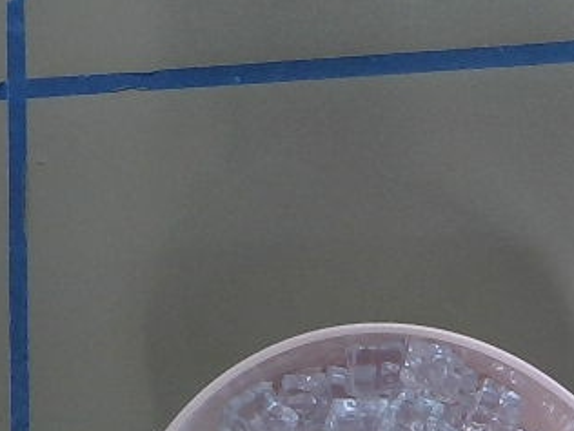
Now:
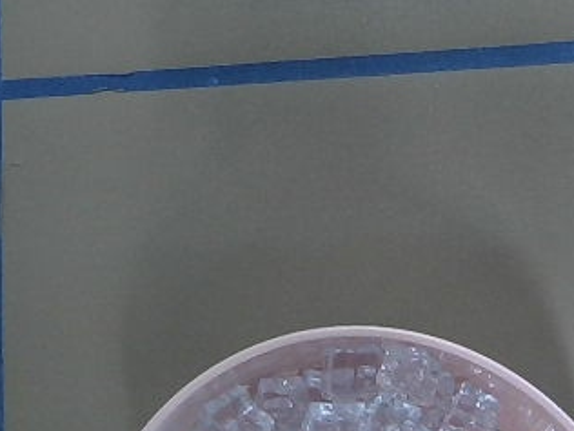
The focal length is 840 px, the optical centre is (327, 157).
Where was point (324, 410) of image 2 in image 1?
[347, 406]
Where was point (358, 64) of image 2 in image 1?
[380, 62]
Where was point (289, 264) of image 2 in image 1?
[311, 261]
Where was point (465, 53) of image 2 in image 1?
[487, 51]
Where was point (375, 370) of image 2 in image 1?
[398, 366]
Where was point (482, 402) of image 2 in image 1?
[504, 399]
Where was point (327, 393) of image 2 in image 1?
[351, 390]
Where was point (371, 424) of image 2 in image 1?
[395, 420]
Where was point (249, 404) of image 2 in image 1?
[273, 400]
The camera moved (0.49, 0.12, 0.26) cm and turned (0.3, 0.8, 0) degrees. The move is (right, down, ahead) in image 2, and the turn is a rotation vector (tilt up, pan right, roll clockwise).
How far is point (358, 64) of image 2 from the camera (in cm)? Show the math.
Same point in image 1: (380, 62)
Lens distortion: small
Corrected for the turn = (380, 62) rotated by (-0.3, -0.8, 0) degrees = (368, 67)
Shift in x = 368 − 358 = 10 px
Pixels from centre = 368 − 327 = 41 px
Depth = (focal length × move right − pixels from centre × move ahead) / shift = (840 × 0.49 − 41 × 0.26) / 10 = (411.6 − 10.66) / 10 = 400.94 / 10 = 40.1 cm
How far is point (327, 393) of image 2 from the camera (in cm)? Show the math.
Same point in image 1: (351, 390)
Lens distortion: small
Corrected for the turn = (351, 390) rotated by (-0.3, -0.8, 0) degrees = (339, 395)
Shift in x = 339 − 327 = 12 px
Pixels from centre = 339 − 327 = 12 px
Depth = (focal length × move right − pixels from centre × move ahead) / shift = (840 × 0.49 − 12 × 0.26) / 12 = (411.6 − 3.12) / 12 = 408.48 / 12 = 34.0 cm
